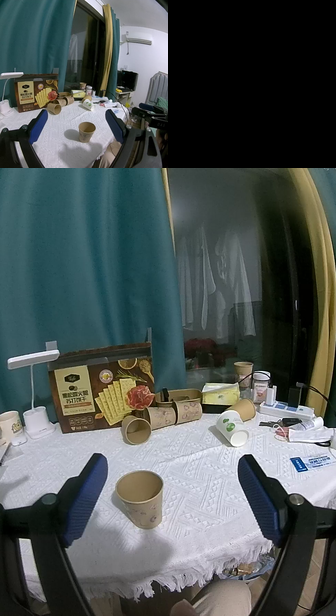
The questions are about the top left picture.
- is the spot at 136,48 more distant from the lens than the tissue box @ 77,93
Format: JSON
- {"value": true}
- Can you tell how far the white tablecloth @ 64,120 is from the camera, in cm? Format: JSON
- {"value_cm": 44.0}
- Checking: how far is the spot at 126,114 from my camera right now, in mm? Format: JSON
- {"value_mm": 618}
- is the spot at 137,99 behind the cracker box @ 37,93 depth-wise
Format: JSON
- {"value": true}
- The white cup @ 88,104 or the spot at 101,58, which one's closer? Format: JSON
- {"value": "white cup @ 88,104"}
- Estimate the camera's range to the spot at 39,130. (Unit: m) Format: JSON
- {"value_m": 0.075}
